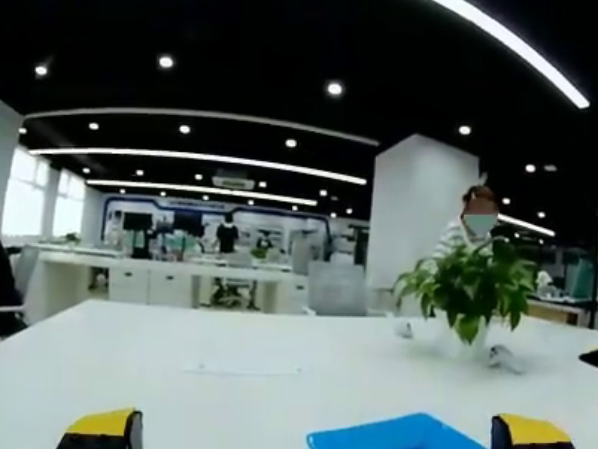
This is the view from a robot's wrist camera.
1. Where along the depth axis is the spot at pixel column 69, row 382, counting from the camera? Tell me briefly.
The spot at pixel column 69, row 382 is at a depth of 37 cm.
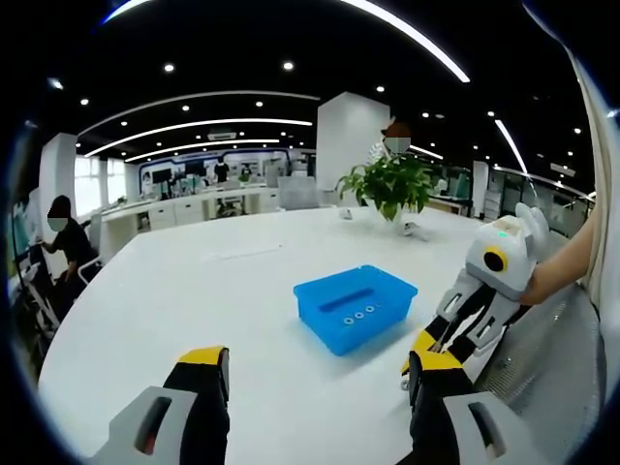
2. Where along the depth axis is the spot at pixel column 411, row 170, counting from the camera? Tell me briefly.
The spot at pixel column 411, row 170 is at a depth of 69 cm.
